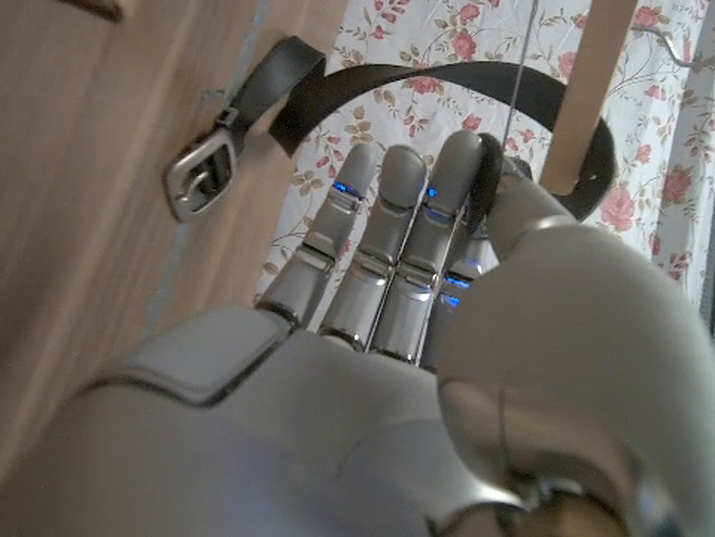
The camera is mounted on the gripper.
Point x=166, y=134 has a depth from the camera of 24.0cm.
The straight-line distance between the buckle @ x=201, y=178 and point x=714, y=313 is 180.0cm.
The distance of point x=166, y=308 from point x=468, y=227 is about 26.9cm.
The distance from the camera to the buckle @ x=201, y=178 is 27.9cm.
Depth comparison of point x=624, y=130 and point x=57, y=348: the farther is point x=624, y=130.
